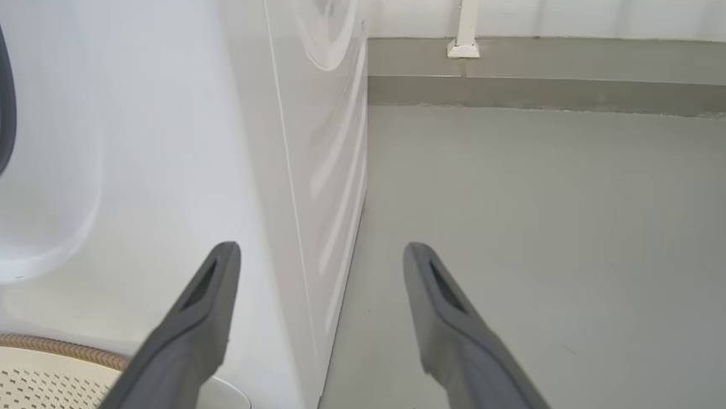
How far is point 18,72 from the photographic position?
0.185m

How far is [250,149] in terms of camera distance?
18.5 cm

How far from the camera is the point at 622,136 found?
86.4 centimetres

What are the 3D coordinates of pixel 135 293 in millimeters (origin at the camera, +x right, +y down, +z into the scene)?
(-158, 63, 271)

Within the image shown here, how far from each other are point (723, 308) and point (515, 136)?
0.429m

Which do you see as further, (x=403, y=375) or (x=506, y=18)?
(x=506, y=18)

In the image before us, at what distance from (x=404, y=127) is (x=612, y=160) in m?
0.382

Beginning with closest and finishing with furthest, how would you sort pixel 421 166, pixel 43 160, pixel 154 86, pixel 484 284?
1. pixel 154 86
2. pixel 43 160
3. pixel 484 284
4. pixel 421 166

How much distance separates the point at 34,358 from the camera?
0.347 meters

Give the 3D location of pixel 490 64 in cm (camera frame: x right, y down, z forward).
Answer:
(28.7, -31.9, 96.9)

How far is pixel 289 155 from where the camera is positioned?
0.243m

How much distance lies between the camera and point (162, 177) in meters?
0.196

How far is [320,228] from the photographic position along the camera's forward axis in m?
0.347

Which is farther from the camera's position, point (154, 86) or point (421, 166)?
point (421, 166)

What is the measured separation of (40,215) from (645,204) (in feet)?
2.639

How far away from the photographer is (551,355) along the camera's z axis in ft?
1.652

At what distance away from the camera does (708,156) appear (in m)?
0.813

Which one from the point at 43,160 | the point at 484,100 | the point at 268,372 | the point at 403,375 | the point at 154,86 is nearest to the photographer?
the point at 154,86

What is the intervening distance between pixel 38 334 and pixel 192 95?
336 mm

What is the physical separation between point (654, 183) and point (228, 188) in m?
0.780

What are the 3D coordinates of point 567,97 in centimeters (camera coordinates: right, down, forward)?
(44.4, -23.5, 95.4)

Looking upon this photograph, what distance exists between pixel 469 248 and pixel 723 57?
88.6cm

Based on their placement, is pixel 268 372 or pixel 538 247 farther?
pixel 538 247
